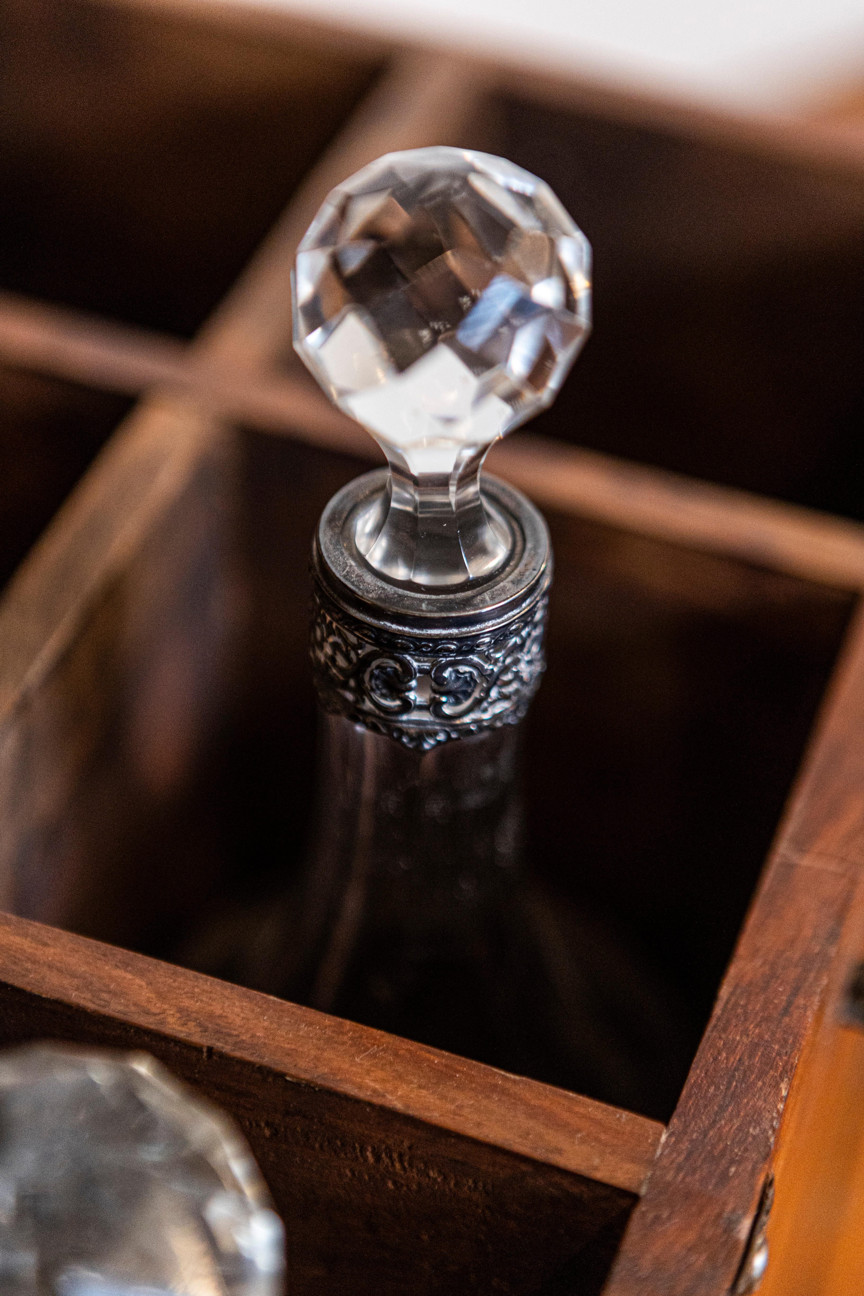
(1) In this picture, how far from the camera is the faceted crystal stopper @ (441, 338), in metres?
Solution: 0.267 m
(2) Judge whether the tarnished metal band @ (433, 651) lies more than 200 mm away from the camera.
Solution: yes
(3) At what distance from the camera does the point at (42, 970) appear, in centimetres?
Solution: 30.6 cm
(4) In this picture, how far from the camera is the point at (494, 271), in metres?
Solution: 0.266 m
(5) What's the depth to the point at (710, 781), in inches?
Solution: 16.9 in
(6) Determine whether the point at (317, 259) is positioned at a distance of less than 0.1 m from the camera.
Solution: no
